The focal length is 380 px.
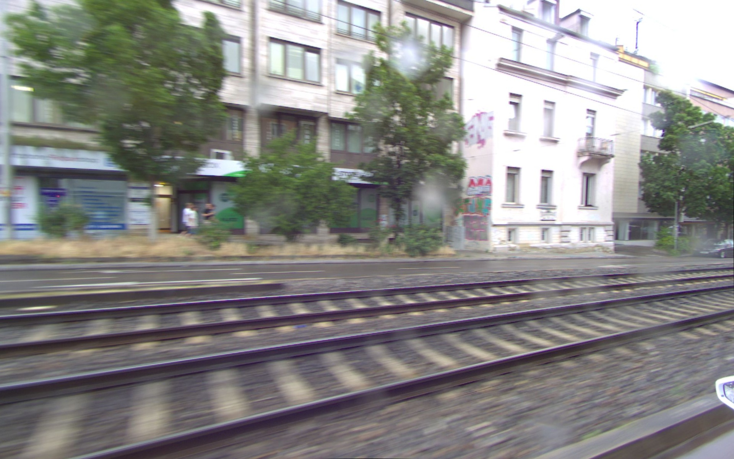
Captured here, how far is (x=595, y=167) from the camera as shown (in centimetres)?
2704

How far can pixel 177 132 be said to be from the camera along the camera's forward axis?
1516 cm

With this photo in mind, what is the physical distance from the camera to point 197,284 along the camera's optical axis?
24.8 ft

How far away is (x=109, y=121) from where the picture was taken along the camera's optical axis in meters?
13.7

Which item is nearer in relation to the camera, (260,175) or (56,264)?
(56,264)

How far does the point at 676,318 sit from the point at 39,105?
2256cm

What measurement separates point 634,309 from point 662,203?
31296 millimetres

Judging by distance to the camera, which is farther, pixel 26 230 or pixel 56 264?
pixel 26 230

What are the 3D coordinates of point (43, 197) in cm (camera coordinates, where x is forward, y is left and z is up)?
(1319, 1143, 119)

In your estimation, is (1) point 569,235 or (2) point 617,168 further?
(2) point 617,168

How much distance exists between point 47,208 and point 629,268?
849 inches

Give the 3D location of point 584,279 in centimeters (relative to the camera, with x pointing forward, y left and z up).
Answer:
(1060, -604, -128)

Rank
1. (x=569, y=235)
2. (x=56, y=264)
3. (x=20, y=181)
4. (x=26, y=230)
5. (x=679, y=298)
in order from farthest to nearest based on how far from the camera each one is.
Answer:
(x=569, y=235)
(x=20, y=181)
(x=26, y=230)
(x=56, y=264)
(x=679, y=298)

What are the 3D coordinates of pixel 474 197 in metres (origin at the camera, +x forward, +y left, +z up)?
(23.63, -6.61, 2.06)

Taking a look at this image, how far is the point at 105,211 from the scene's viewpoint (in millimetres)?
17115

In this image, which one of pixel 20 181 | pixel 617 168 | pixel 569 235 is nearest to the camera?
pixel 20 181

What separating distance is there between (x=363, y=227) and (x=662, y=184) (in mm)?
25510

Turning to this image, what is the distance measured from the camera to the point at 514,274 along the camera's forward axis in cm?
1139

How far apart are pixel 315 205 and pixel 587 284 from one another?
11254mm

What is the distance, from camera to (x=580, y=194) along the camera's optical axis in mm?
26964

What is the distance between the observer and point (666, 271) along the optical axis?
1467cm

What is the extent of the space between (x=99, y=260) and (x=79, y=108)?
465cm

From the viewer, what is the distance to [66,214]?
12.9m
